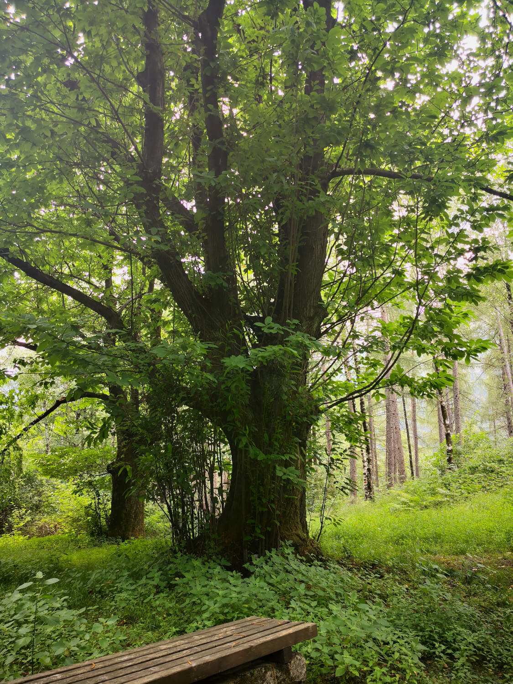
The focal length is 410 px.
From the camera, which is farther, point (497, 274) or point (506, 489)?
point (506, 489)

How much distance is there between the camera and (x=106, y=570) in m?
4.80

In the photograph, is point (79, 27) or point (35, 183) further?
point (35, 183)

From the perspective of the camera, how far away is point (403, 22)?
12.8 feet

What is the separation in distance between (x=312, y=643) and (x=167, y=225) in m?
4.57

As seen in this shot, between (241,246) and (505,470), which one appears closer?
(241,246)

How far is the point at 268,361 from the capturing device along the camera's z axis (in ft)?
15.0

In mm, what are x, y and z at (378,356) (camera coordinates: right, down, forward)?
(4616, 562, 15359)

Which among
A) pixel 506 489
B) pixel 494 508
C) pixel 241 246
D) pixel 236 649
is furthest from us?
pixel 506 489

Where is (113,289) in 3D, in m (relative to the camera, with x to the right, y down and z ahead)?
(-3.15, -1.15, 8.93)

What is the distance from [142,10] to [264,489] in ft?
18.1

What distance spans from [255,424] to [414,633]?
2.38 meters

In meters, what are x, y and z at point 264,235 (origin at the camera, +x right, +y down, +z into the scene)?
(0.09, -1.17, 4.47)

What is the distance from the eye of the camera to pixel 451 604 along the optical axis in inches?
158

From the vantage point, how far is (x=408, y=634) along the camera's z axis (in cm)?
343

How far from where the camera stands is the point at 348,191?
535cm

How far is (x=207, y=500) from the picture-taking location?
4898 millimetres

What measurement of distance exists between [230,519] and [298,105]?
4.52 m

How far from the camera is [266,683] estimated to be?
2.34 metres

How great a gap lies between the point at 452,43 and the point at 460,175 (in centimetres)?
152

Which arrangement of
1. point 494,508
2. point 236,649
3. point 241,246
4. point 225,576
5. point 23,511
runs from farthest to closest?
point 23,511, point 494,508, point 241,246, point 225,576, point 236,649

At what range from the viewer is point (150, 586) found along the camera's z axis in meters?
4.04

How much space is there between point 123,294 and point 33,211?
3.00m
